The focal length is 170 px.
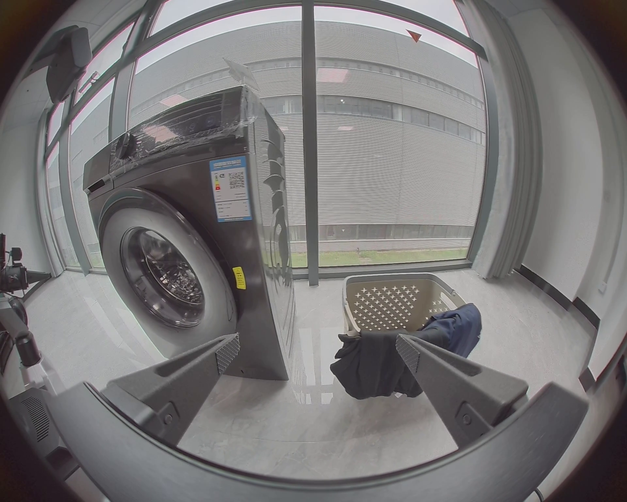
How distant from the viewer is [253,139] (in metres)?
0.249

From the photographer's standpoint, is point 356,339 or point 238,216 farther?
point 356,339

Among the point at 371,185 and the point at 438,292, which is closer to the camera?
the point at 438,292

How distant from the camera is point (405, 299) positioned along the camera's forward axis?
0.604m

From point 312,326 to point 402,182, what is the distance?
3.435 ft

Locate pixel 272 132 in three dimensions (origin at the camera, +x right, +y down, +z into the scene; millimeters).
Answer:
(-106, -303, 374)

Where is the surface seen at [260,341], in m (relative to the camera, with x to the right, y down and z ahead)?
(-0.146, 0.249, 0.423)

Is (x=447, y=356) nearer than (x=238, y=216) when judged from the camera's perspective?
Yes

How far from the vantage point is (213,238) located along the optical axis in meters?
0.298

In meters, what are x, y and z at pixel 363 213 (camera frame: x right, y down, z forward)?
(0.334, -0.248, 1.090)

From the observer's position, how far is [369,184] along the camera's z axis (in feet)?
3.327

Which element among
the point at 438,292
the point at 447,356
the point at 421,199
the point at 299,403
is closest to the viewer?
the point at 447,356

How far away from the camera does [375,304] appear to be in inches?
24.15

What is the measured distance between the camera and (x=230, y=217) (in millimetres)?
283

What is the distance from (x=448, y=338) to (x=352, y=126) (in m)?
1.108

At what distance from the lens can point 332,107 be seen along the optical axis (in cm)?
81.0

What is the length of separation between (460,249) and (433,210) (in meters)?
0.552

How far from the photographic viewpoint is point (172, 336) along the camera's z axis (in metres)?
0.439

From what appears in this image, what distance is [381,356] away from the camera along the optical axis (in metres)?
0.325

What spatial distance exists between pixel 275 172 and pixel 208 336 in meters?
0.486

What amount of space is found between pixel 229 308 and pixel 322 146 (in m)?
0.969

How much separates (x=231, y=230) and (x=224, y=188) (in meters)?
0.078

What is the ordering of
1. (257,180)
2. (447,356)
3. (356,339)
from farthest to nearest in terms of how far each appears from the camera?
(356,339) > (257,180) > (447,356)
